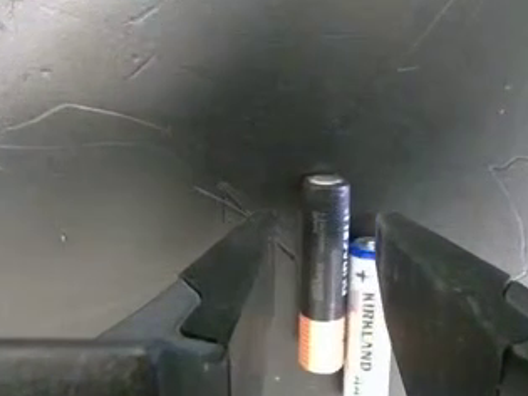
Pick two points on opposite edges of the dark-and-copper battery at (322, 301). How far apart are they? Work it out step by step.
Actual size ≈ 4.3 cm
Endpoints: (319, 373), (328, 175)
Apparent size = sqrt((328 - 319)^2 + (373 - 175)^2) = 198 px
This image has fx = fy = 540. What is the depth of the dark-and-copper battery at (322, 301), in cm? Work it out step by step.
Distance = focal length * actual size / apparent size = 540 * 4.3 / 198 = 11.7 cm
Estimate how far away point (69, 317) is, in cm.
12.8
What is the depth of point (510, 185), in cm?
12.7
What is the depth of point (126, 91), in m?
0.116
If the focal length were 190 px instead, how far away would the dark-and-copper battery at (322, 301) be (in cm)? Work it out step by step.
Distance = focal length * actual size / apparent size = 190 * 4.3 / 198 = 4.1 cm
